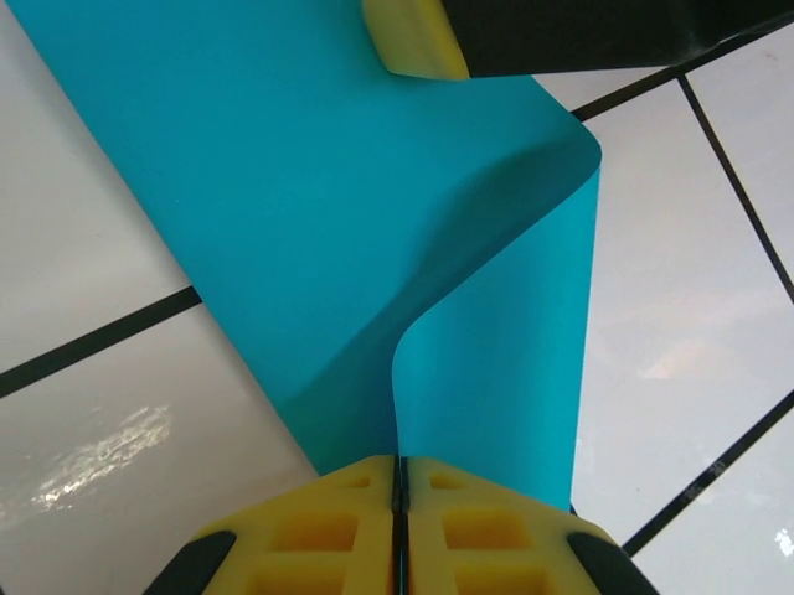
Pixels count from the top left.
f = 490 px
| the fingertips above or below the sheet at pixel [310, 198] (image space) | below |
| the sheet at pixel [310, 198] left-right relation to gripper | left |
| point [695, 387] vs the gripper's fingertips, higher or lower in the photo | higher |
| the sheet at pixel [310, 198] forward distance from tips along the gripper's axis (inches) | 1.3 |
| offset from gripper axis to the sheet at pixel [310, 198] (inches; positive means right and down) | (-0.8, -1.8) |
